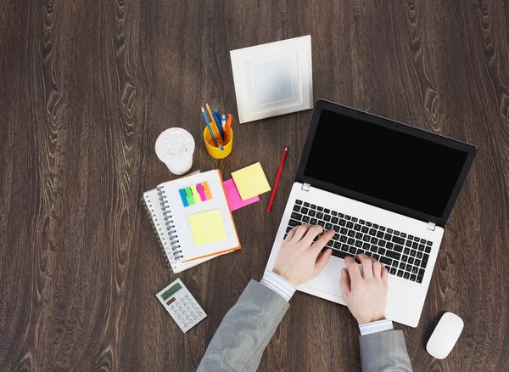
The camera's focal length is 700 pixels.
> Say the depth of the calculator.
1.65 meters
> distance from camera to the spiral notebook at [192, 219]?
1.68 meters
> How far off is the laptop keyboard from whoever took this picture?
1.67 meters
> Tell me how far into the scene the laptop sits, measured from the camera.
1.68 meters
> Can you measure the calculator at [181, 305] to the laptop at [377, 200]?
0.53 meters
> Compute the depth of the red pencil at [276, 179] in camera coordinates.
1.73 meters
